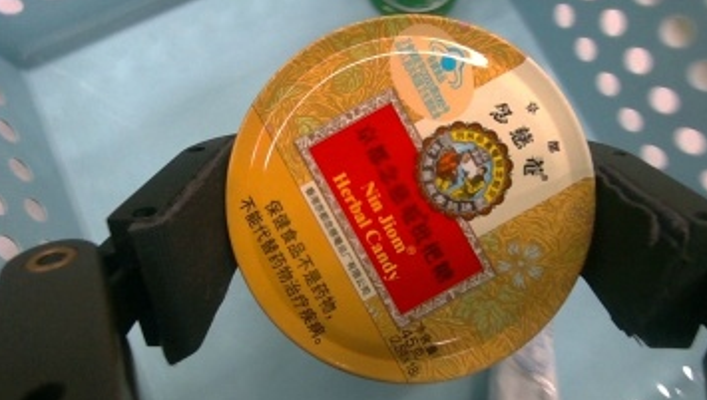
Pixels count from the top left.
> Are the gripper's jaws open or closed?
Open, around a round tin
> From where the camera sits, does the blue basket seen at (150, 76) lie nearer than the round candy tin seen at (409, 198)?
Nope
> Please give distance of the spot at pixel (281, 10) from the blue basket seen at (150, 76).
0.058m
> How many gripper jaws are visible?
Two
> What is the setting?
Inside a light blue basket
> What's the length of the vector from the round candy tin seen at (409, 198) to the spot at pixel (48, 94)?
0.166m
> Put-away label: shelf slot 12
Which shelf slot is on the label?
Slot 12
